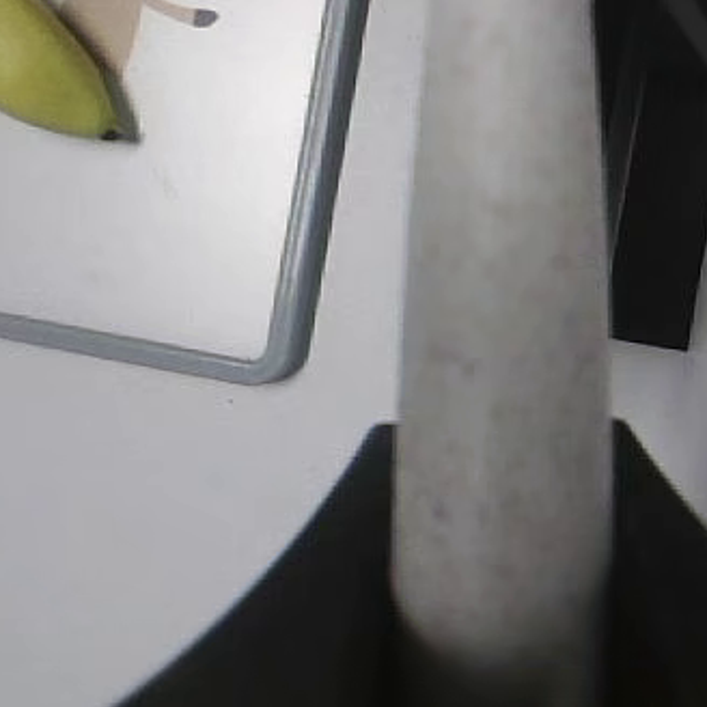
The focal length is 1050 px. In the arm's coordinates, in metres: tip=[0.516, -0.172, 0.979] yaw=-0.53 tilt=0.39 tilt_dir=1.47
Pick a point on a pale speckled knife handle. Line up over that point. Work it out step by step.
Pale speckled knife handle: pixel (501, 507)
Spot straight below the gripper: (502, 504)
Gap right in the image ≈ 0.006 m
Gap up in the image ≈ 0.011 m
Image right, in the arm's axes = (cos(yaw), sin(yaw)) = (cos(-0.53), sin(-0.53)) = (0.863, -0.506)
Image up, in the arm's axes = (-sin(yaw), cos(yaw)) = (0.506, 0.863)
Move = gap right · image right + gap up · image up = 0.006 · (0.863, -0.506) + 0.011 · (0.506, 0.863) = (0.011, 0.006) m
Goal = tip + move = (0.516, -0.172) + (0.011, 0.006) = (0.527, -0.166) m
Distance to move = √(0.011² + 0.006²) = 0.013 m
Lined up before the move (within 0.02 m)? 0.013 < 0.02, so yes
